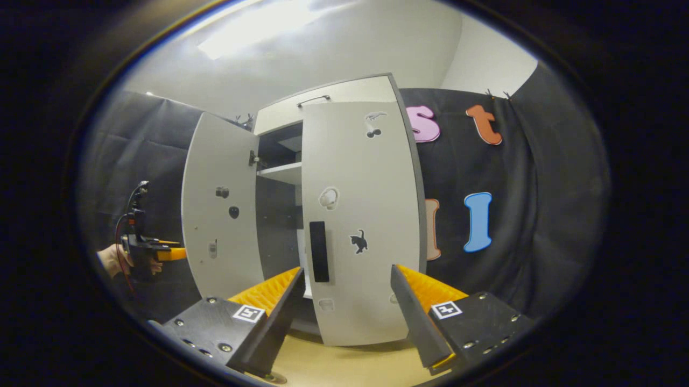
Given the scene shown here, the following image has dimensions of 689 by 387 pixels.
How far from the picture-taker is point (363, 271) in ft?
1.237

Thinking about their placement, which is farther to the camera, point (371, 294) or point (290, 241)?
point (290, 241)

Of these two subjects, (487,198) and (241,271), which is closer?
(241,271)

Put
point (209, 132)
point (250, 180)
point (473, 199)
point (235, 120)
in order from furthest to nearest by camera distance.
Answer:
point (235, 120) > point (473, 199) > point (250, 180) > point (209, 132)

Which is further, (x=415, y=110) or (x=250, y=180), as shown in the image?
(x=415, y=110)

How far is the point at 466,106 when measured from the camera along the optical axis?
2.150 ft

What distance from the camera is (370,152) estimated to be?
40.0 centimetres

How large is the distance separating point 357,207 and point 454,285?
2.519 ft

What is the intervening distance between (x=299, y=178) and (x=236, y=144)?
0.301m

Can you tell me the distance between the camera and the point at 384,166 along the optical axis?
0.395 metres

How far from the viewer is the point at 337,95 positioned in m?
0.484

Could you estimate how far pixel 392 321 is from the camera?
1.127 feet

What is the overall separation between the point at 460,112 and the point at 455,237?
0.739 m

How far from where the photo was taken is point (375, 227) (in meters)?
0.384

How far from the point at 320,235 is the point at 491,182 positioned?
0.827m

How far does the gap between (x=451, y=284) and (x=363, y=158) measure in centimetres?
83.0

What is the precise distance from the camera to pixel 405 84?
1754 mm

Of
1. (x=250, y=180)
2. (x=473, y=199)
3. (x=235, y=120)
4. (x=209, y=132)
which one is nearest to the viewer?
(x=209, y=132)

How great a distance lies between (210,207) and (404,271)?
0.467m

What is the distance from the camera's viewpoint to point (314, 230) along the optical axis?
1.285ft

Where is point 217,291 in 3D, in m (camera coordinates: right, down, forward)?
(-0.351, 0.293, 0.305)

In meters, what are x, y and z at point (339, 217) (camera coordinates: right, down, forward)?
(-0.012, 0.054, 0.397)

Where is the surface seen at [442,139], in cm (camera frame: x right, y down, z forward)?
(47.2, -32.1, 69.8)
